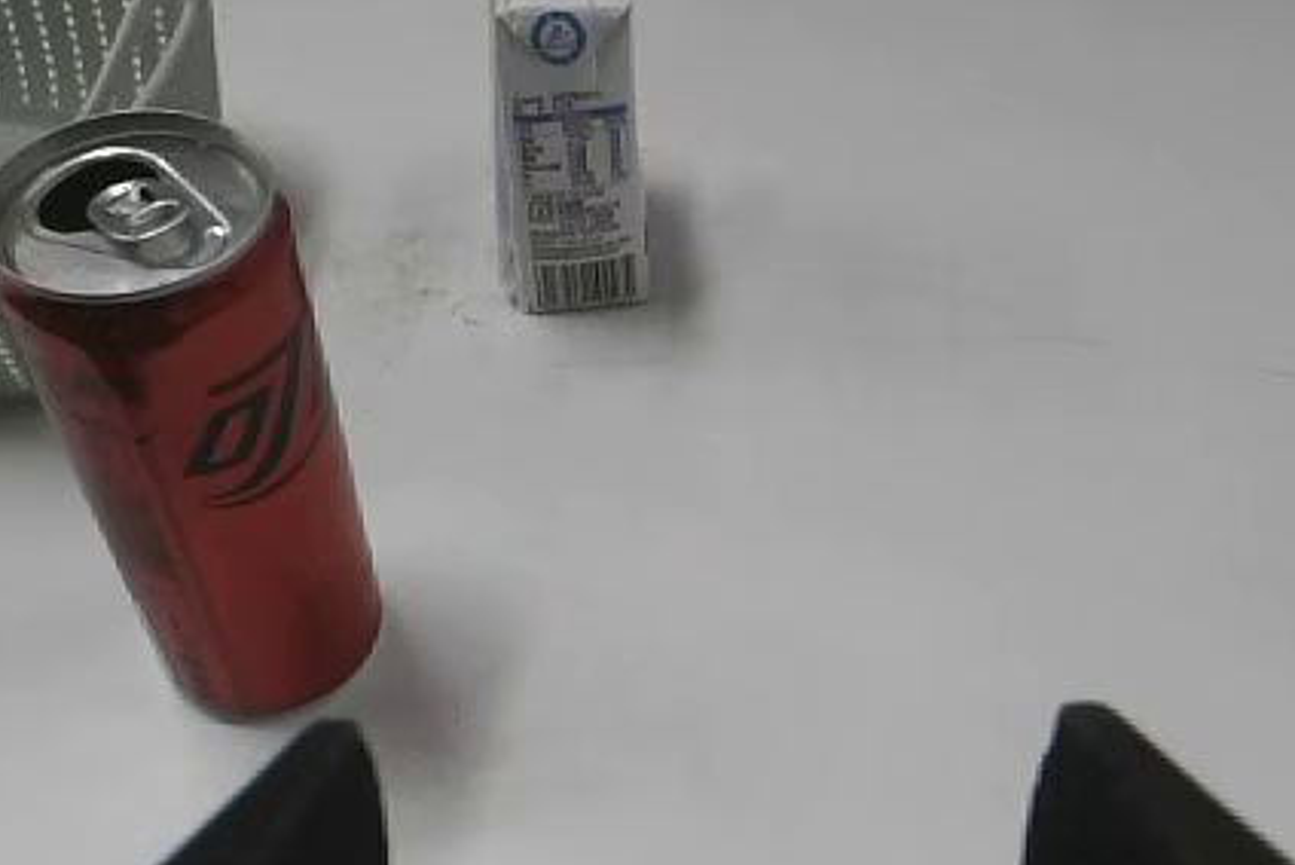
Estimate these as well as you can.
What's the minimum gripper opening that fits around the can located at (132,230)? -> 52 millimeters.
